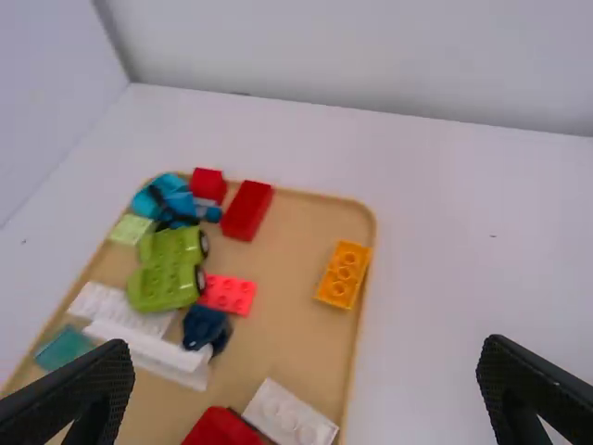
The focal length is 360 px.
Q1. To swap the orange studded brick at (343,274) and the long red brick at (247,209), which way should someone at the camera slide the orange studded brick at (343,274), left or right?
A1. Left.

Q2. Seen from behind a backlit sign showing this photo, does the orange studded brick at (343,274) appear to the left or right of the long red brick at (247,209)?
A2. Left.

